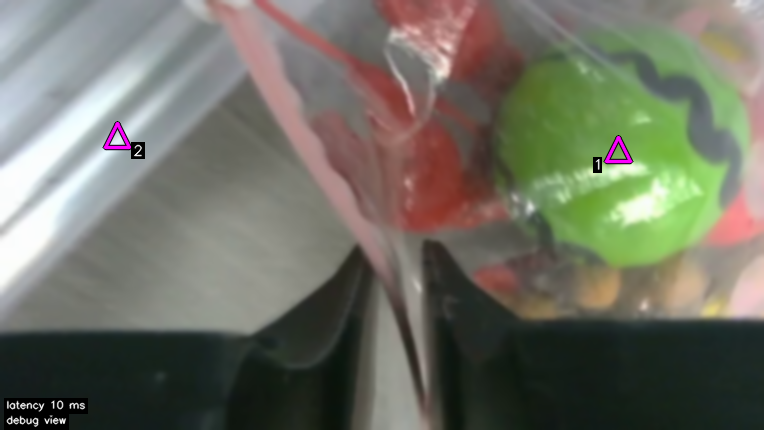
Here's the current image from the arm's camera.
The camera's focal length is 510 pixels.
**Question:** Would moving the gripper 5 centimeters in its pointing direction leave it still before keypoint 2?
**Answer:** yep

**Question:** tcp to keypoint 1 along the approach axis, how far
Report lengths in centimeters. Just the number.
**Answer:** 4.0

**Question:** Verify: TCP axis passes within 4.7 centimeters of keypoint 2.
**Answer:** nope

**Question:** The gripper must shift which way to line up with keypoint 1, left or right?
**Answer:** right

